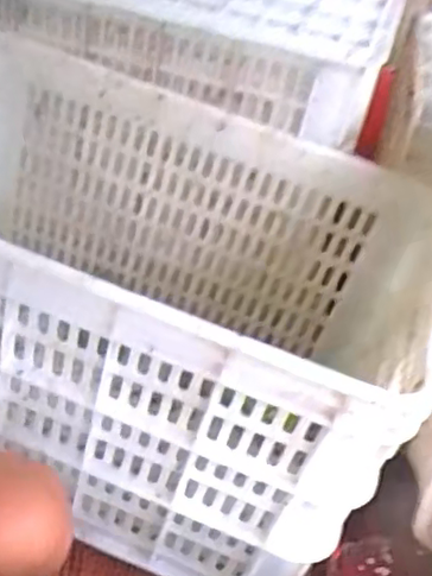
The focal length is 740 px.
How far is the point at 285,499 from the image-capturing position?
1.778 ft

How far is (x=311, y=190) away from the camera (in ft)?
2.616

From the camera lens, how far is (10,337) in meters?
0.539

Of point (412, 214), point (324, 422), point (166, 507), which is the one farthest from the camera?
point (412, 214)

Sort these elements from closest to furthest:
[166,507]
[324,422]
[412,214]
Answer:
1. [324,422]
2. [166,507]
3. [412,214]

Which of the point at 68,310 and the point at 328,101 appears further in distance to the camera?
the point at 328,101

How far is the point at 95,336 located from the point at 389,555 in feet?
1.062

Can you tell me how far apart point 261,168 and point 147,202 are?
147mm

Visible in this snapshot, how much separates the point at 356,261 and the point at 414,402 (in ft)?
1.173

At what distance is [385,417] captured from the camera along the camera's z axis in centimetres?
46.9

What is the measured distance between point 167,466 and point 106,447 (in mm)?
51

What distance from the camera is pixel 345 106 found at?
80.0 centimetres

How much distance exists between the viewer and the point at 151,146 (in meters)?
0.828

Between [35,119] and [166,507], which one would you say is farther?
[35,119]

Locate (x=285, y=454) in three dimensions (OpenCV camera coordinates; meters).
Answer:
(0.049, 0.117, 0.519)

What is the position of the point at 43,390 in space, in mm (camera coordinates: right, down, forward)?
(-133, 78, 555)

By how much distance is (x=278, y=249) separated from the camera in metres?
0.839

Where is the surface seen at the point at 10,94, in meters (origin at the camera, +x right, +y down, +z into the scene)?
(-0.236, -0.220, 0.851)

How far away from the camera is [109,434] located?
561mm

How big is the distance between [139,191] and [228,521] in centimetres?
42.5

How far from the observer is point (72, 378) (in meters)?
0.540

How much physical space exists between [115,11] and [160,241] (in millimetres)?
254

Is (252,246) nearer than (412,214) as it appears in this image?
No
